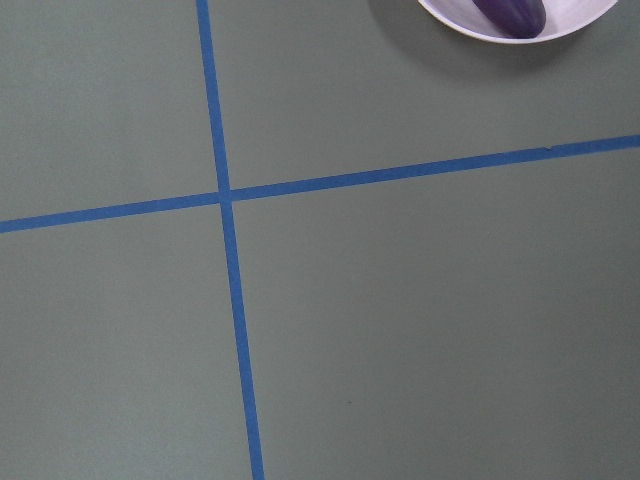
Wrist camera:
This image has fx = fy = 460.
- What's the depth of point (40,54) in this frame (centimetres)?
- 41.2 cm
- Depth reading at point (377,110) (centimetres)?
- 38.6 cm
- depth from camera for point (20,335)
[centimetres]
- 41.2 cm
- If I'm looking through this camera, how far away is point (55,158) (centimetres)?
- 41.0 cm
- What's the depth of point (21,224) in this frame (centimetres)?
- 41.2 cm
- How far does the camera sit from point (294,30) (centimetres)?
- 39.2 cm
- Between point (20,335) and point (135,252), how far is it (centimetres)?
- 13.0 cm
- How far does the camera sit from point (135,252) (centimetres)?
- 40.3 cm
